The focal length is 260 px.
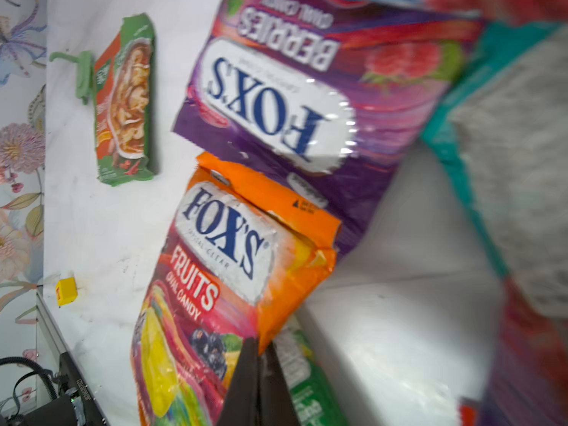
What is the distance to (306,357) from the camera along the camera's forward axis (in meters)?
0.126

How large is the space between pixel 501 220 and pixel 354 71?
6.4cm

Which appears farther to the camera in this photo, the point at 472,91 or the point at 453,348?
the point at 453,348

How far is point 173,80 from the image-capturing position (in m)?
0.202

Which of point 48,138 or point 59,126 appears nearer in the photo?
point 59,126

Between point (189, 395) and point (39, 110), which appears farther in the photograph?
point (39, 110)

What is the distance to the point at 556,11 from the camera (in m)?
0.058

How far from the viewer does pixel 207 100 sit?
0.142 meters

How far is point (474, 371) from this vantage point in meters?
0.107

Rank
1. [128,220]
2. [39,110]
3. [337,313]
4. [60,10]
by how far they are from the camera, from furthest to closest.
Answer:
[39,110]
[60,10]
[128,220]
[337,313]

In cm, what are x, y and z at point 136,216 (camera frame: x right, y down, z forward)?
(-15.1, 0.3, 24.5)

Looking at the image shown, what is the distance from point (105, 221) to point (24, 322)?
48.0cm

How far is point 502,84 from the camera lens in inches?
2.98

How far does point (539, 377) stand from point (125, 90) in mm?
303

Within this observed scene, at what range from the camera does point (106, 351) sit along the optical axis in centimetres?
30.5

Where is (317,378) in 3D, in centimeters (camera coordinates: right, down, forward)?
(1.5, 7.1, 12.1)

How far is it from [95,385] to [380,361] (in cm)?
40.2

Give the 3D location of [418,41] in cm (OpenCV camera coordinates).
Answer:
(4.3, -5.3, 8.7)

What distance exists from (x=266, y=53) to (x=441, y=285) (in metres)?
0.118

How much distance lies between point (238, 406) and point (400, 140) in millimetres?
92

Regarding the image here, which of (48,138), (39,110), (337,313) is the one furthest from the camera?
(39,110)

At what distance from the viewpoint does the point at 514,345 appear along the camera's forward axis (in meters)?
0.088

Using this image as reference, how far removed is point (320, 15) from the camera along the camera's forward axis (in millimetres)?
101
